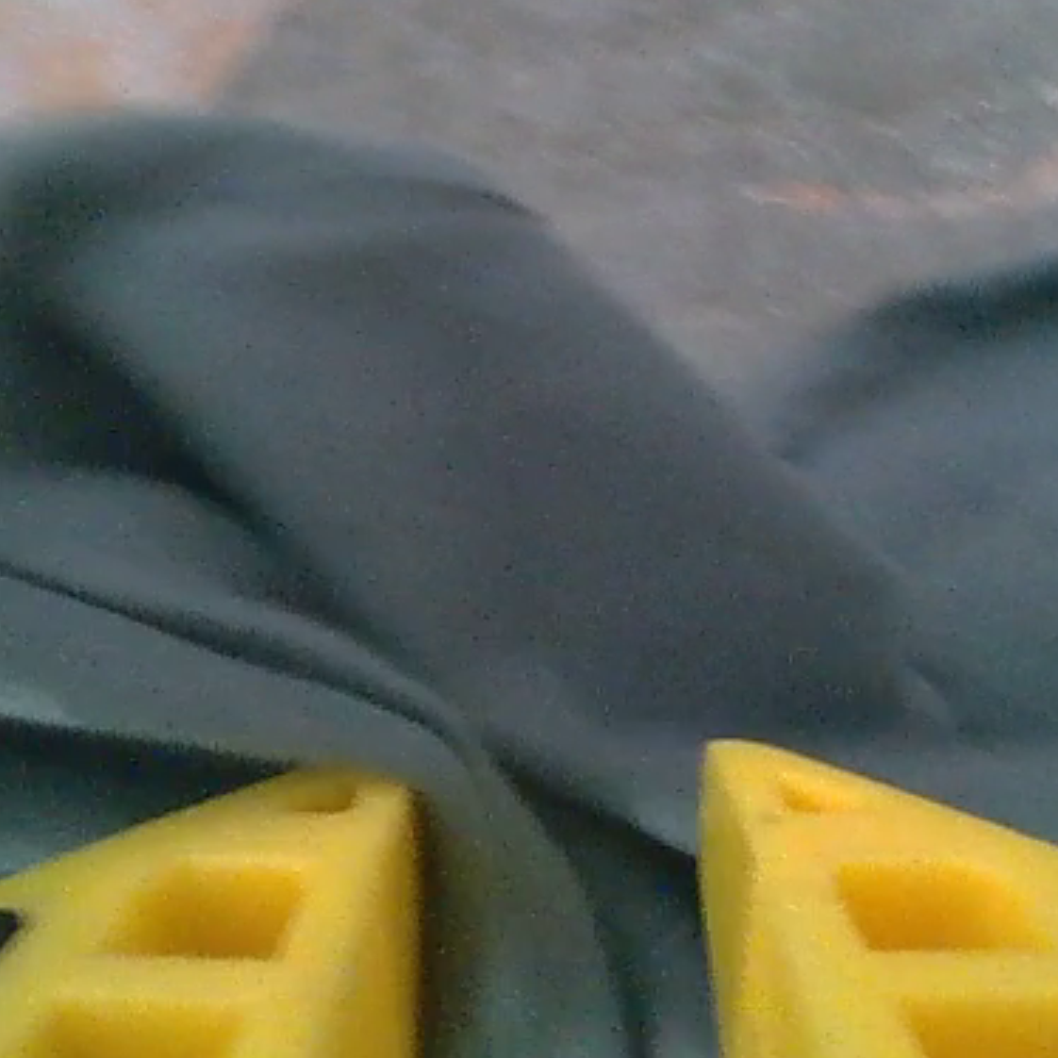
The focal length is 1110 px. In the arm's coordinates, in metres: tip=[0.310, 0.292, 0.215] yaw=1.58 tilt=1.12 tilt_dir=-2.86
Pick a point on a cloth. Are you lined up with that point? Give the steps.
Cloth: pixel (292, 445)
Going straight down, the gripper lands at: (576, 794)
Gap right in the image ≈ -0.022 m
Gap up in the image ≈ 0.032 m
Image right, in the arm's axes = (cos(yaw), sin(yaw)) = (cos(1.58), sin(1.58)) = (-0.009, 1.000)
Image up, in the arm's axes = (-sin(yaw), cos(yaw)) = (-1.000, -0.009)
Move = gap right × image right + gap up × image up = -0.022 × (-0.009, 1.000) + 0.032 × (-1.000, -0.009) = (-0.032, -0.022) m
New position = tip + move = (0.310, 0.292) + (-0.032, -0.022) = (0.278, 0.270) m
Length of the move = √((-0.032)² + (-0.022)²) = 0.039 m
Lined up (within 0.02 m)? 0.039 ≥ 0.02, so no
